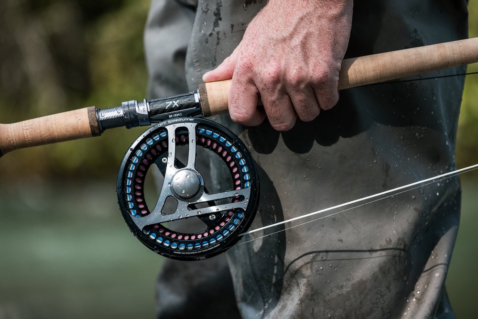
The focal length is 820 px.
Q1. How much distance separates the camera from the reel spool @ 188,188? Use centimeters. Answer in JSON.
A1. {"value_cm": 62.1}

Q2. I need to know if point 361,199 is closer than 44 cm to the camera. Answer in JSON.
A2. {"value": false}

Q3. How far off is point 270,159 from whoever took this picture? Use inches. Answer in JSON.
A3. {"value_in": 26.0}

